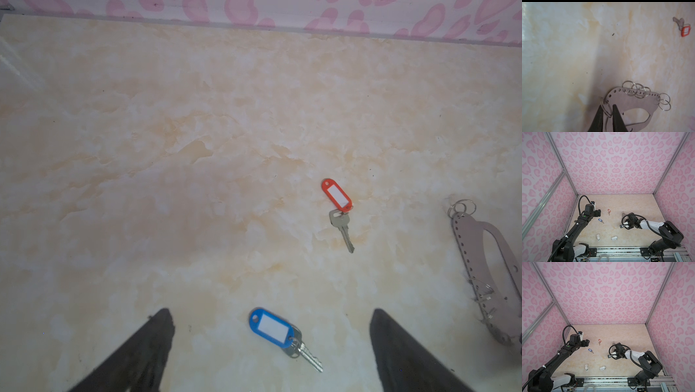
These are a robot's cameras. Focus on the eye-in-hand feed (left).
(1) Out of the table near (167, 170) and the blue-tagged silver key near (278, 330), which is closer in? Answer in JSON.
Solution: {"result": "blue-tagged silver key"}
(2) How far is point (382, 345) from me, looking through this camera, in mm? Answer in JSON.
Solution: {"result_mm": 81}
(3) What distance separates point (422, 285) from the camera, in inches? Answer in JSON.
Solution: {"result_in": 10.3}
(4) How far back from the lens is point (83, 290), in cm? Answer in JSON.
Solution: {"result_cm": 22.4}
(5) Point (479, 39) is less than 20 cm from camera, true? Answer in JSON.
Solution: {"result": false}
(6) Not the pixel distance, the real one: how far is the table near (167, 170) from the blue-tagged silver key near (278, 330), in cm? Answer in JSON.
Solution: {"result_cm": 21.4}
